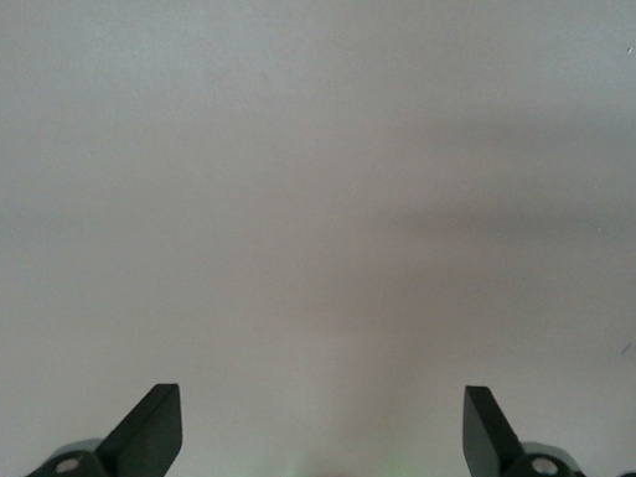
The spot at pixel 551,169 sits 0.547 m from the camera.
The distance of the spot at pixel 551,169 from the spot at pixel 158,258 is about 0.496 m.
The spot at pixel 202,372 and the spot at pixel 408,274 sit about 0.315 m from each other.
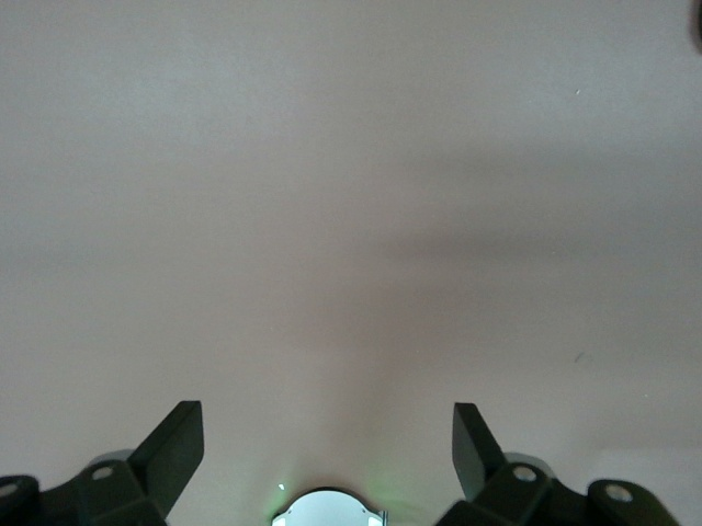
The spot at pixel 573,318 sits 0.620 m from the camera.
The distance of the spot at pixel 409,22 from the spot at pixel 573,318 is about 0.461 m.
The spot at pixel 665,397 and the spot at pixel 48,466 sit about 1.004 m from each other.
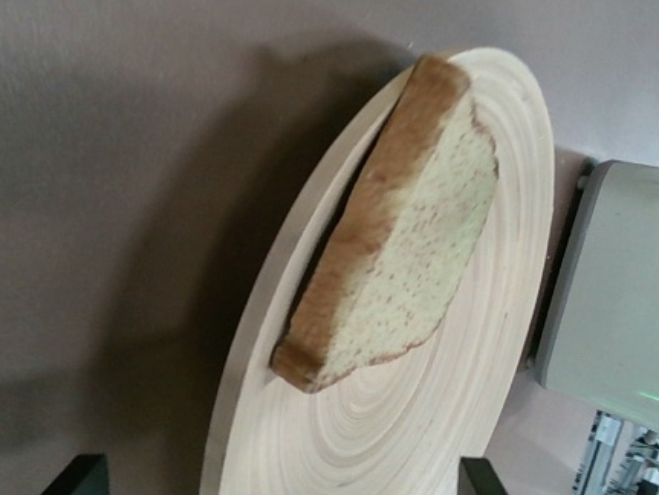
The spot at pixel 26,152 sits 0.148 m from the camera.
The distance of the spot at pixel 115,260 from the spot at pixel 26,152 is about 0.042 m.
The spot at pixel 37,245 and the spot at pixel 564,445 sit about 0.986 m from each other.
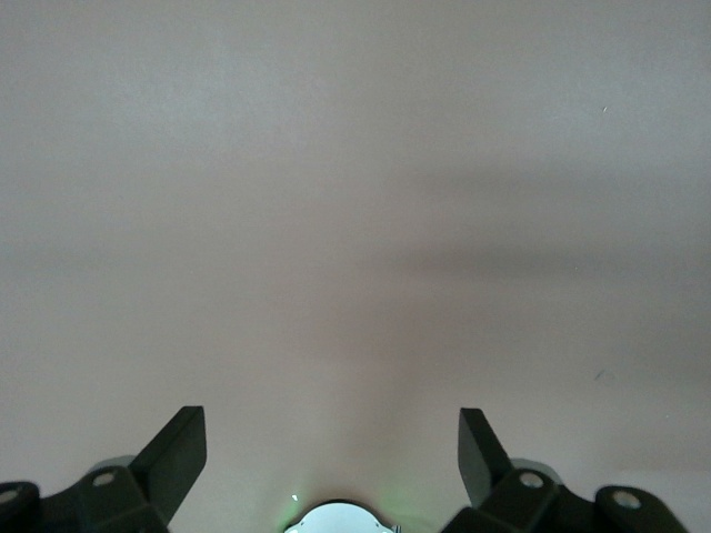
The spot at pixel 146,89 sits 0.526 m from the camera.
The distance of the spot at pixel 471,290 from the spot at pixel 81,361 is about 0.586 m.
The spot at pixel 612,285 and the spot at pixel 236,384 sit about 0.566 m from each other.
